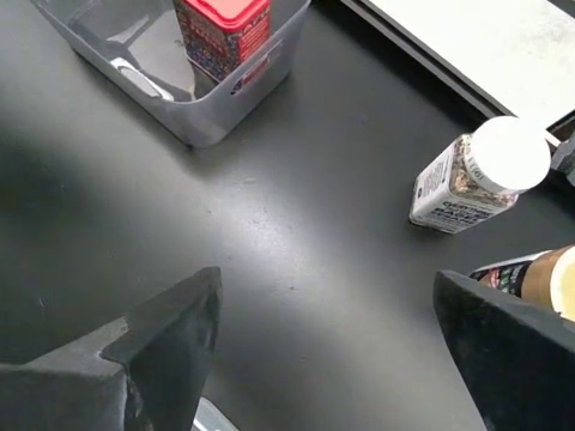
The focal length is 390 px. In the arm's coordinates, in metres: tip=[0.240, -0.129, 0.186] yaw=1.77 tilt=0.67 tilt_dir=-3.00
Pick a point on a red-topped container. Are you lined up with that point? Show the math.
Red-topped container: pixel (223, 25)
Where the gripper would land if lowered vertically: (294, 321)
Error right in the image ≈ -0.054 m
Error up in the image ≈ 0.189 m
Image right, in the arm's axes = (cos(yaw), sin(yaw)) = (cos(1.77), sin(1.77)) = (-0.198, 0.980)
Image up, in the arm's axes = (-sin(yaw), cos(yaw)) = (-0.980, -0.198)
Move = error right × image right + error up × image up = -0.054 × (-0.198, 0.980) + 0.189 × (-0.980, -0.198) = (-0.175, -0.090) m
Target = tip + move = (0.240, -0.129) + (-0.175, -0.090) = (0.065, -0.219) m
Distance to move = √((-0.175)² + (-0.090)²) = 0.197 m
Lined up (within 0.02 m)? 0.197 ≥ 0.02, so no
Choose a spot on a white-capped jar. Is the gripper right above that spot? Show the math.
White-capped jar: pixel (480, 174)
Where the gripper would land if lowered vertically: (294, 321)
Error right in the image ≈ 0.099 m
Error up in the image ≈ 0.076 m
Image right, in the arm's axes = (cos(yaw), sin(yaw)) = (cos(1.77), sin(1.77)) = (-0.198, 0.980)
Image up, in the arm's axes = (-sin(yaw), cos(yaw)) = (-0.980, -0.198)
Move = error right × image right + error up × image up = 0.099 × (-0.198, 0.980) + 0.076 × (-0.980, -0.198) = (-0.094, 0.082) m
Target = tip + move = (0.240, -0.129) + (-0.094, 0.082) = (0.146, -0.047) m
Distance to move = √((-0.094)² + 0.082²) = 0.125 m
Lined up (within 0.02 m)? 0.125 ≥ 0.02, so no
